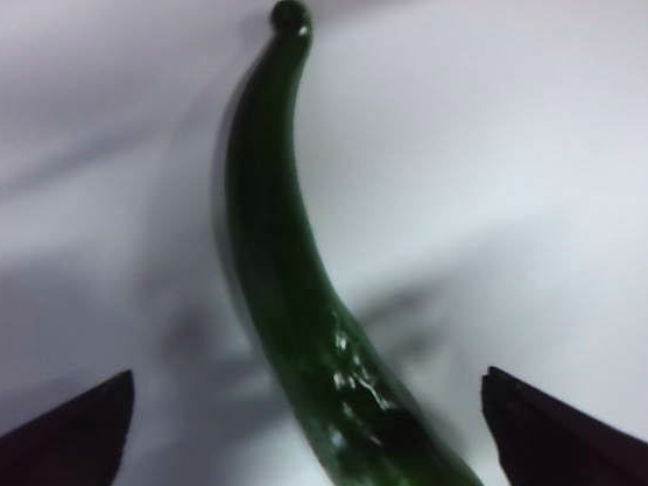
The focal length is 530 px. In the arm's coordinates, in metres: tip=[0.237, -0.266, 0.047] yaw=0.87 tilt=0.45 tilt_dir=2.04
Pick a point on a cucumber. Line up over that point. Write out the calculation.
Cucumber: pixel (307, 316)
Where the gripper would land: (309, 387)
Offset right in the image ≈ -0.001 m
Offset up in the image ≈ 0.018 m
Image right, in the arm's axes = (cos(yaw), sin(yaw)) = (cos(0.87), sin(0.87)) = (0.645, 0.764)
Image up, in the arm's axes = (-sin(yaw), cos(yaw)) = (-0.764, 0.645)
Move = offset right × image right + offset up × image up = -0.001 × (0.645, 0.764) + 0.018 × (-0.764, 0.645) = (-0.014, 0.011) m
Target = tip + move = (0.237, -0.266) + (-0.014, 0.011) = (0.223, -0.255) m
Distance to move = √((-0.014)² + 0.011²) = 0.018 m
Lined up to begin with (within 0.02 m)? 0.018 < 0.02, so yes
